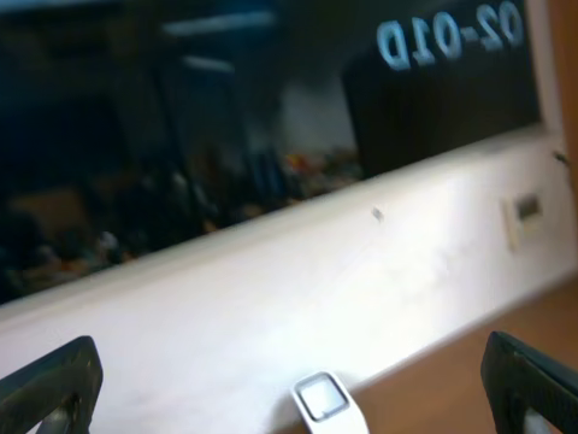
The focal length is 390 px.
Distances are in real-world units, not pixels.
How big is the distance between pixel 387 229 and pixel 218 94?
422mm

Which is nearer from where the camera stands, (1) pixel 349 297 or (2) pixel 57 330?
(2) pixel 57 330

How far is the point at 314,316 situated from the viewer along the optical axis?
0.759 meters

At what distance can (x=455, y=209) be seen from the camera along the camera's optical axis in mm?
868

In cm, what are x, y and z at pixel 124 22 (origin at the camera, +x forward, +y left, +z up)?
(61.0, 25.6, 30.4)

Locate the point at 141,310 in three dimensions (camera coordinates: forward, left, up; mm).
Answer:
(646, 243, -154)

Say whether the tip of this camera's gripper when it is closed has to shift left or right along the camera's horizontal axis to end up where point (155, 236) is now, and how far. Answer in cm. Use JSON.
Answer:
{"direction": "left", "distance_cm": 22.0}

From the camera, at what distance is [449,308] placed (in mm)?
880

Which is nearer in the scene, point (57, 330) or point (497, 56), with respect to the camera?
point (57, 330)

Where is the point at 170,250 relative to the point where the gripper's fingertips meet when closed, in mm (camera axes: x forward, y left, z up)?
(564, 199, -22)

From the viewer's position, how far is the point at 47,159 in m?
0.586

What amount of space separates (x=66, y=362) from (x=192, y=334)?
63.1cm

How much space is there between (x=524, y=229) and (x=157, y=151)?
2.838 ft

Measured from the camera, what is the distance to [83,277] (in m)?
0.615

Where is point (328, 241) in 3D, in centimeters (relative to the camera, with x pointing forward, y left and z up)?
(75.9, -7.6, -4.8)

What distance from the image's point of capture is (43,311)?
0.596m

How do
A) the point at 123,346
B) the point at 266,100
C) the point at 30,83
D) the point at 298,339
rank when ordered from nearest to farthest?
1. the point at 30,83
2. the point at 123,346
3. the point at 266,100
4. the point at 298,339

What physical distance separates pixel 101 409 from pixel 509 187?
961 millimetres

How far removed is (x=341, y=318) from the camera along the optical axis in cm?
78.1

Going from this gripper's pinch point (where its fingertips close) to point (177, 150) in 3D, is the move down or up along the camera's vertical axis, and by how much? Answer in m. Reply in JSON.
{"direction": "up", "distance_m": 0.145}

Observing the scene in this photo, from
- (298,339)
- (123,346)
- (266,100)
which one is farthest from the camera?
(298,339)

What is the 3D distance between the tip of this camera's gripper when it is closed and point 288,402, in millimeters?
731

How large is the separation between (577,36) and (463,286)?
0.660 metres

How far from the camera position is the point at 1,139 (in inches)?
22.20

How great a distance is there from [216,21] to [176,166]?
0.838 feet

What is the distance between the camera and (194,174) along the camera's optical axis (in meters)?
0.664

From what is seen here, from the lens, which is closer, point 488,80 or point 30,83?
point 30,83
